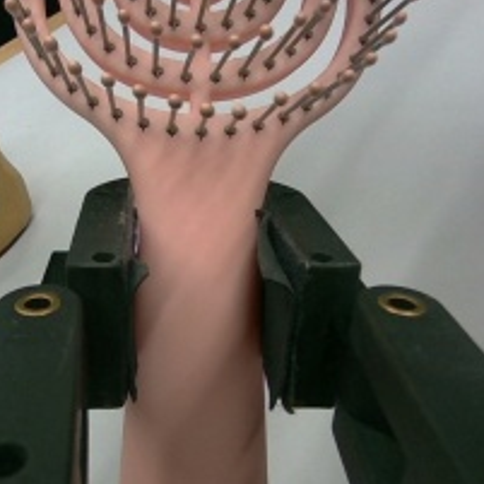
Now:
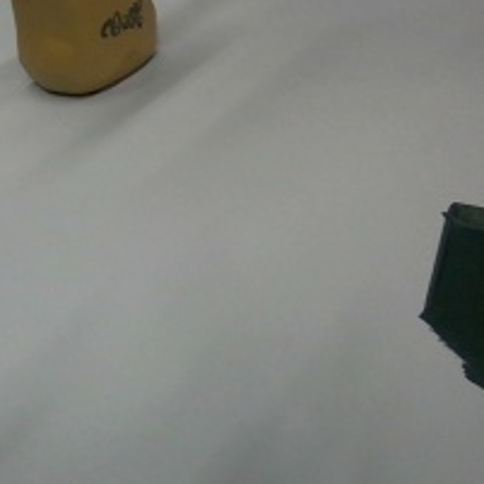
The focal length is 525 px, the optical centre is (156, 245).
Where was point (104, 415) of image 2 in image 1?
out of view
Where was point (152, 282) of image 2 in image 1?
out of view
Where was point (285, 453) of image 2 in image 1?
out of view
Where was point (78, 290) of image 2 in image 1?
out of view
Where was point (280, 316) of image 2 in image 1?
out of view
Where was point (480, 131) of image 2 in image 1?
hidden
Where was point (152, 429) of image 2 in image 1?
out of view
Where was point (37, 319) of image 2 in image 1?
out of view
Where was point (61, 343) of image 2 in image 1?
out of view
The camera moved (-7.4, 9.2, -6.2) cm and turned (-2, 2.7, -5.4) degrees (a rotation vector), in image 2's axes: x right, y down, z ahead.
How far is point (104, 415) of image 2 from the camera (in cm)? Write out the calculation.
Match in image 1: out of view, so can't triangulate
Depth ≈ 15.3 cm
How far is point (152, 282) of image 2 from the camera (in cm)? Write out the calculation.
Match in image 1: out of view, so can't triangulate
Depth ≈ 18.8 cm
